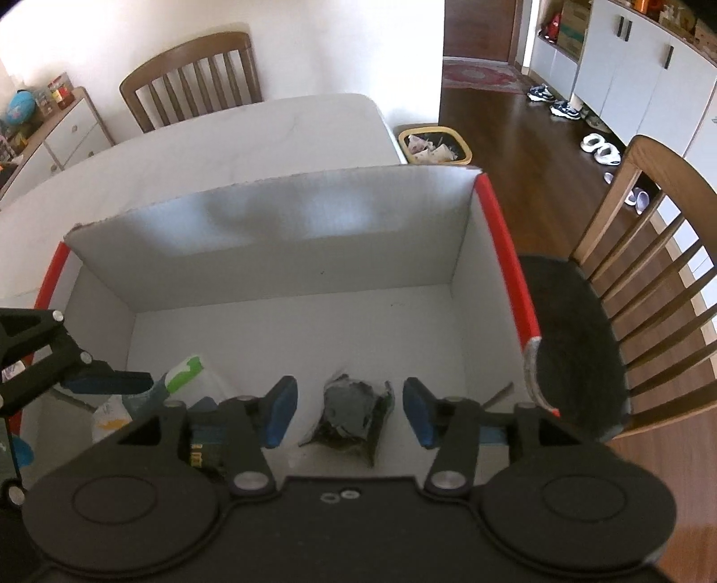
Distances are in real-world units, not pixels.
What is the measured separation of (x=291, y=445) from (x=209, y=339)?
0.099 m

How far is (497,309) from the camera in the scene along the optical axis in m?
0.141

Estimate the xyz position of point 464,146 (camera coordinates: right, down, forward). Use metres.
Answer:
(0.379, -0.542, 0.983)

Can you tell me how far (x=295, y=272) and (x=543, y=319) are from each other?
0.481 metres

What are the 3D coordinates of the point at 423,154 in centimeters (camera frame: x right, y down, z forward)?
(24.1, -51.2, 101.4)

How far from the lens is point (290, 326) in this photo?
231 mm

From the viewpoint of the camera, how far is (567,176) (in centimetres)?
125.7

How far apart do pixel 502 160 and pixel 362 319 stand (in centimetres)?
146.2

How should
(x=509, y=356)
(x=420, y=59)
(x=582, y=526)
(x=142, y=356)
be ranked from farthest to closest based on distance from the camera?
(x=420, y=59)
(x=142, y=356)
(x=509, y=356)
(x=582, y=526)

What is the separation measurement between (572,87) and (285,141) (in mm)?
2100

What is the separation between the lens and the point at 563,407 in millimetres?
451

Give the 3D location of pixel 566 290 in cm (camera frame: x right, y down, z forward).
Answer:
(40.5, -3.5, 53.8)

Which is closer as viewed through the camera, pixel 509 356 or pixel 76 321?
pixel 509 356

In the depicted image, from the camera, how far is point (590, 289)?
0.529m

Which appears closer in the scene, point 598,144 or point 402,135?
point 402,135

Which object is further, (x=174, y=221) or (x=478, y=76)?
(x=478, y=76)

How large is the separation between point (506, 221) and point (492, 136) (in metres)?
0.584

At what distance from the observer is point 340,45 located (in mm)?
777

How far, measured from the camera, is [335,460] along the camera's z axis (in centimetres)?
18.8

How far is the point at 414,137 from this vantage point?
102.8cm

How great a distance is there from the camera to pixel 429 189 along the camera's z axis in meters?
0.165

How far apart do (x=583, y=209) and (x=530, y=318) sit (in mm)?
1484

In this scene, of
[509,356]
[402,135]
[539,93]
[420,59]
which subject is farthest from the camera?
[539,93]
